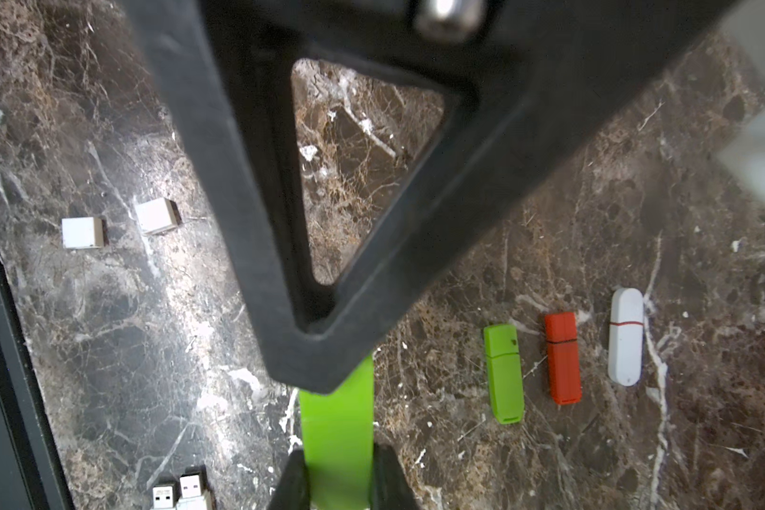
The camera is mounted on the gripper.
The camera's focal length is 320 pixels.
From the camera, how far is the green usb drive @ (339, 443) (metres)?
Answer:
Approximately 0.083 metres.
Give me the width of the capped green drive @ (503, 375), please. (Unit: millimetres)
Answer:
About 22 millimetres across.
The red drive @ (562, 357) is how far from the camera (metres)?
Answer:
Roughly 0.205 metres from the viewpoint.
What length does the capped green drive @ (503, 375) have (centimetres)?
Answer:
I'd put the capped green drive @ (503, 375) at 6.1 centimetres.
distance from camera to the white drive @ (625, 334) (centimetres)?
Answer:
It's roughly 20.8 centimetres from the lens.
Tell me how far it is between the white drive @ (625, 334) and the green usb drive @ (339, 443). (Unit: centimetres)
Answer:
Around 22.4 centimetres, point to point.
